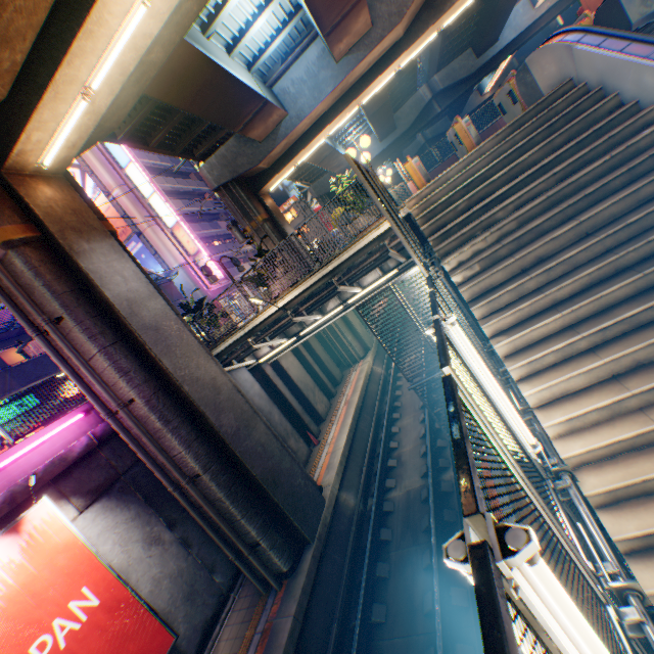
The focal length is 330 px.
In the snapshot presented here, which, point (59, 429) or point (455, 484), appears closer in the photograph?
point (59, 429)

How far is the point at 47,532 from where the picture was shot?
22.0 feet

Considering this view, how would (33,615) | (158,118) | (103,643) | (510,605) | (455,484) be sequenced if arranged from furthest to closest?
1. (158,118)
2. (455,484)
3. (103,643)
4. (33,615)
5. (510,605)

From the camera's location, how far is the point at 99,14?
622 cm

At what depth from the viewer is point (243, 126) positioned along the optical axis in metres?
15.7

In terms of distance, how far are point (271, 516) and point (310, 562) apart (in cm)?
158

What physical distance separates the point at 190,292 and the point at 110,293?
2604 centimetres

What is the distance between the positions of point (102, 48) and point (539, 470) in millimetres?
10708

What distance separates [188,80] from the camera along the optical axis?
36.2 feet

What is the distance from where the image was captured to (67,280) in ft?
26.4

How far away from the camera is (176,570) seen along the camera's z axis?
28.8 feet

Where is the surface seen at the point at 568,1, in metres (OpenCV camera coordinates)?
(22.04, -29.69, 29.83)

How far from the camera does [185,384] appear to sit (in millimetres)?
8742

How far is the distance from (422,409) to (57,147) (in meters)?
14.8

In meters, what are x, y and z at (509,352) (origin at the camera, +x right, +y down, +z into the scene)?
(2.84, 0.39, 5.09)

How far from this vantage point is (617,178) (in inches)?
203

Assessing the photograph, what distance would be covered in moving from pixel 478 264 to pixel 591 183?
84.9 inches

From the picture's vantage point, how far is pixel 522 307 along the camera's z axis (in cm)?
513

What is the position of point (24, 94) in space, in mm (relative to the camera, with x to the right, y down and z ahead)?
(-6464, -4960, 6977)

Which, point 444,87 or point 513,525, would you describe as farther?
point 444,87

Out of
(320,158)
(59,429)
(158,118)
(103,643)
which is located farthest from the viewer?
(320,158)

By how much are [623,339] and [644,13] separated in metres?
7.84

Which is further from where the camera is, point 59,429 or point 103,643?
point 59,429
